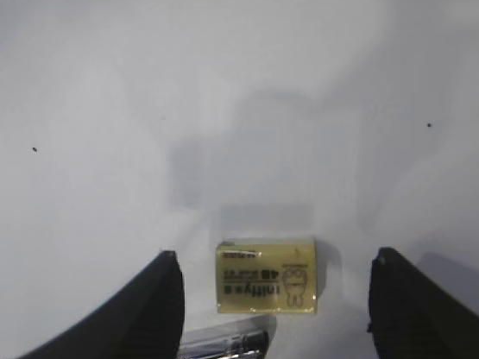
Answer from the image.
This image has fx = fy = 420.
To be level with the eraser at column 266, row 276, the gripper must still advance 0.8 centimetres.
